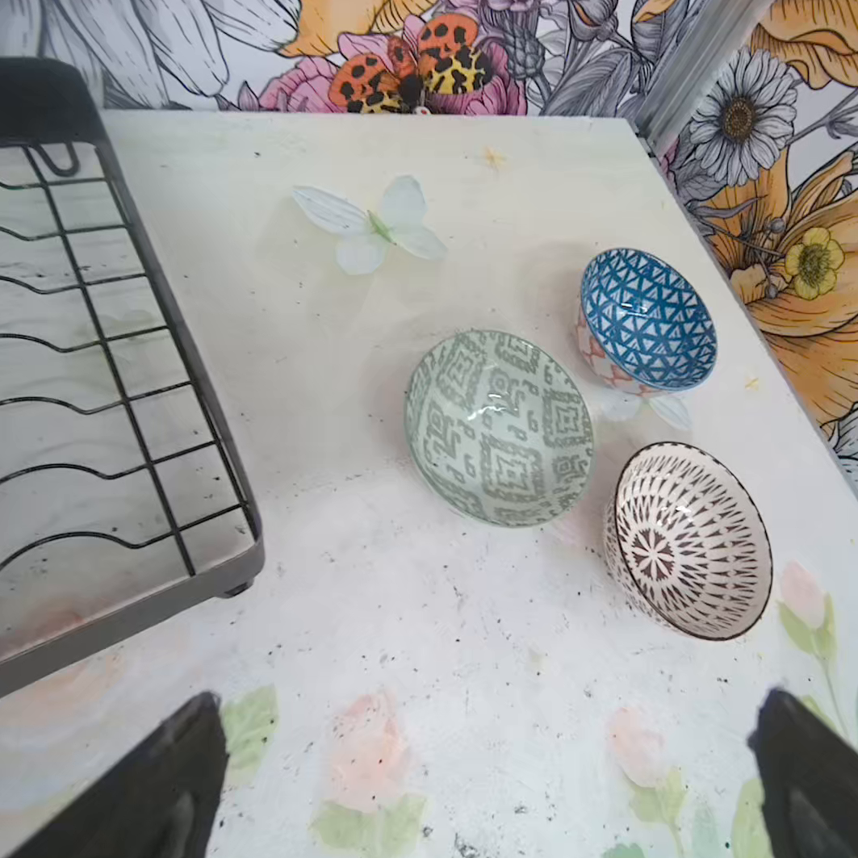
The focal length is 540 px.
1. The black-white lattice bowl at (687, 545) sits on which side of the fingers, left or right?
right
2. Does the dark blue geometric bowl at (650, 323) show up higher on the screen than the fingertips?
yes
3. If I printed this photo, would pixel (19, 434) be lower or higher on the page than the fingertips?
higher
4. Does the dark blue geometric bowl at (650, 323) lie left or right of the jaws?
right
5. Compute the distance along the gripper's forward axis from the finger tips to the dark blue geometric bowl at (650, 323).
0.380 m
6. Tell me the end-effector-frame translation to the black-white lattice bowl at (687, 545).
right 0.136 m, down 0.160 m, forward 0.244 m
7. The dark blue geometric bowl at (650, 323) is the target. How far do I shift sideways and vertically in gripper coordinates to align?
right 0.130 m, down 0.050 m
